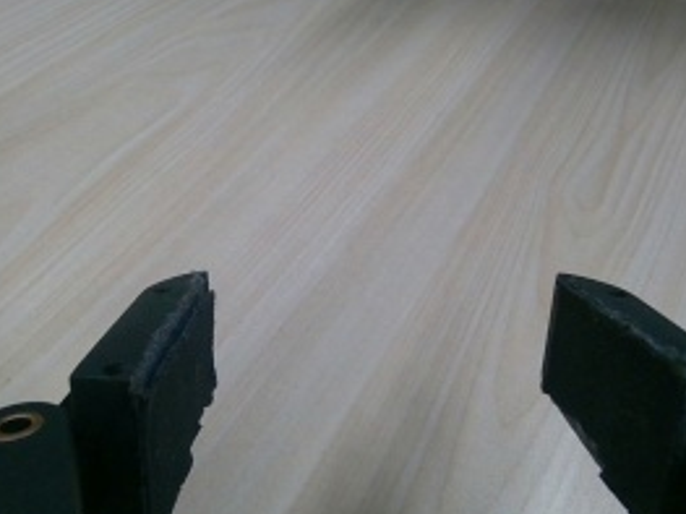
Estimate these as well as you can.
Which lies at a shorter distance from the camera: the spot at (x=611, y=251) or the spot at (x=89, y=450)? -> the spot at (x=89, y=450)
How much greater is the camera distance to the spot at (x=585, y=207) than to the spot at (x=470, y=421)? -> 56 millimeters
What distance is the spot at (x=314, y=272) from the camera at? -> 182 millimeters
What distance separates the spot at (x=314, y=272) from the spot at (x=611, y=251)? -> 103 millimeters
